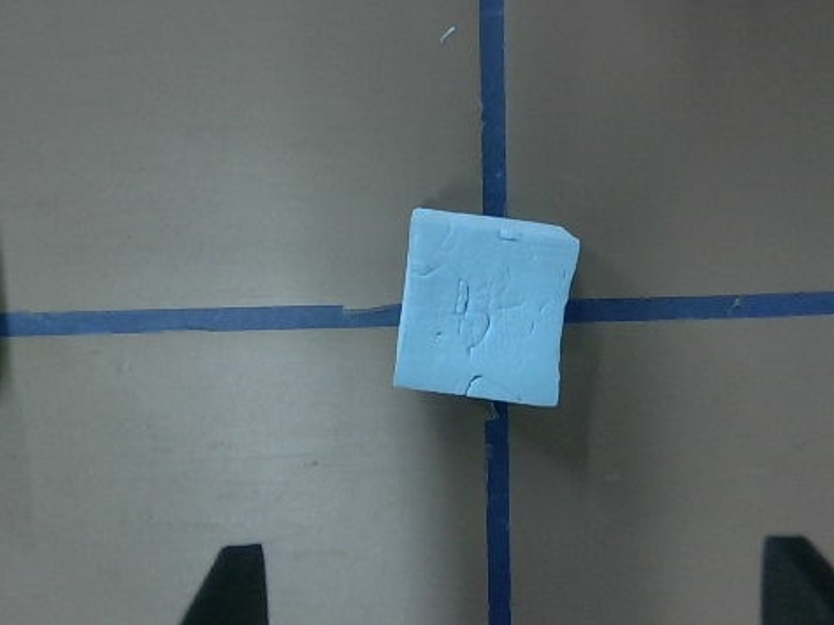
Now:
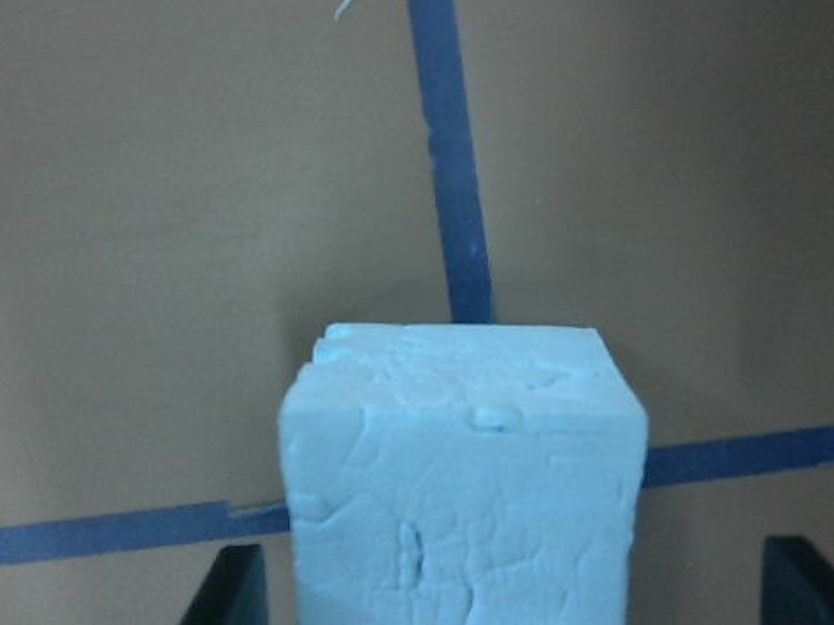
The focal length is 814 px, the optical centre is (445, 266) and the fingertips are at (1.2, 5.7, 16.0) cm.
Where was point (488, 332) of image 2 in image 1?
[503, 219]
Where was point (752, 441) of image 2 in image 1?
[641, 301]
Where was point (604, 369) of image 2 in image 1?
[562, 231]
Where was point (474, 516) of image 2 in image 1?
[495, 281]
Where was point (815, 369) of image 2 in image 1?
[678, 262]
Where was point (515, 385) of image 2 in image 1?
[519, 228]
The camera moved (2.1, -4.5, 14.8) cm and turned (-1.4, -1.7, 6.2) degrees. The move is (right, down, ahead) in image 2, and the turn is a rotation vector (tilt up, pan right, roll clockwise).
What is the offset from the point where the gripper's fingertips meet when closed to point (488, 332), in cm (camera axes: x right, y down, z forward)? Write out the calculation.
Same point in image 1: (503, 219)
Lens distortion: small
With the camera's turn undone = (503, 219) rotated by (1.4, 1.7, -6.2) degrees = (521, 192)
Parallax in y = 192 − 332 = -140 px
Pixels from centre = 192 − 266 = -74 px
Depth = (focal length × move down − pixels from centre × move ahead) ÷ parallax = (814 × (-4.5) − (-74) × 14.8) ÷ (-140) = (-3663 − (-1095.2)) ÷ (-140) = -2567.8 ÷ (-140) = 18.3 cm
Right of the camera = (x − centre x) × depth ÷ focal length = (488 − 445) × 18.3 ÷ 814 = 1.0 cm
Down from the camera = (y − centre y) × depth ÷ focal length = (332 − 266) × 18.3 ÷ 814 = 1.5 cm
Offset = (right, down, depth) − fingertips = (1.0, 1.5, 18.3) − (1.2, 5.7, 16.0) = (-0.2, -4.2, 2.3) cm
If I closed now, would that point be between the fingertips? no
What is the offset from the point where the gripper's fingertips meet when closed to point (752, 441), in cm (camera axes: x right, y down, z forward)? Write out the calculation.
Same point in image 1: (641, 301)
Lens distortion: small
With the camera's turn undone = (641, 301) rotated by (1.4, 1.7, -6.2) degrees = (668, 258)
Parallax in y = 258 − 441 = -183 px
Pixels from centre = 258 − 266 = -8 px
Depth = (focal length × move down − pixels from centre × move ahead) ÷ parallax = (814 × (-4.5) − (-8) × 14.8) ÷ (-183) = (-3663 − (-118.4)) ÷ (-183) = -3544.6 ÷ (-183) = 19.4 cm
Right of the camera = (x − centre x) × depth ÷ focal length = (752 − 445) × 19.4 ÷ 814 = 7.3 cm
Down from the camera = (y − centre y) × depth ÷ focal length = (441 − 266) × 19.4 ÷ 814 = 4.2 cm
Offset = (right, down, depth) − fingertips = (7.3, 4.2, 19.4) − (1.2, 5.7, 16.0) = (6.1, -1.5, 3.4) cm
If I closed now, would that point be between the fingertips? no
